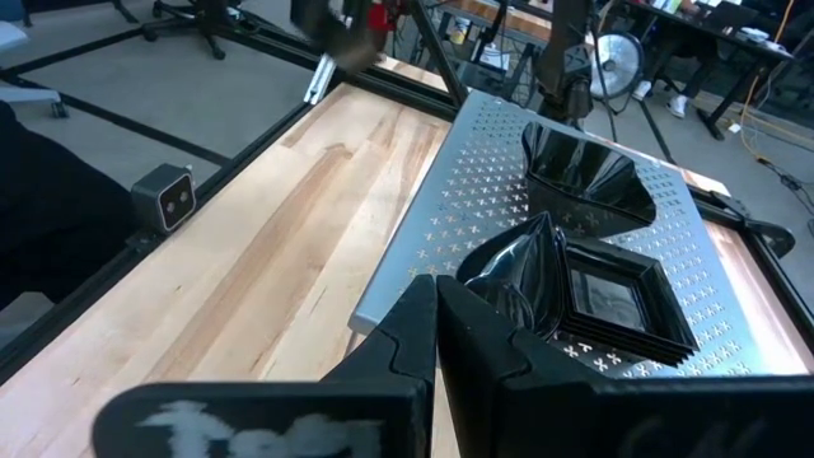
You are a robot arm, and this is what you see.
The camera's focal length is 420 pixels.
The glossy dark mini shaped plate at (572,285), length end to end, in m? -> 0.110 m.
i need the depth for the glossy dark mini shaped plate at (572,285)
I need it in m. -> The depth is 0.213 m.
